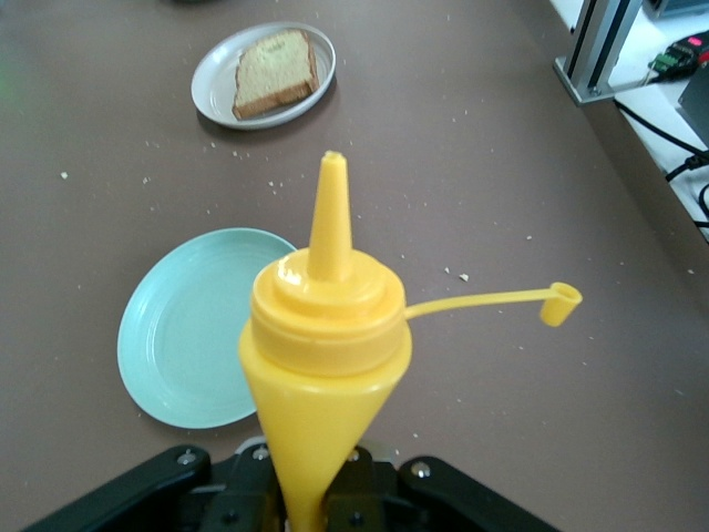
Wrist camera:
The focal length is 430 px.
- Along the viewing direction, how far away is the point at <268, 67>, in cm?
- 56.3 cm
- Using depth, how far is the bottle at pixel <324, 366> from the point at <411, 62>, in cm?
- 56.8 cm
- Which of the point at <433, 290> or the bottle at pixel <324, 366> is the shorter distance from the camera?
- the bottle at pixel <324, 366>
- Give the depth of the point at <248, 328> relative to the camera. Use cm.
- 10.1 cm
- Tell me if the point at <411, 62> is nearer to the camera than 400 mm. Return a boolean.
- false
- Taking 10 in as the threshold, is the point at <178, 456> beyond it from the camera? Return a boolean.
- false
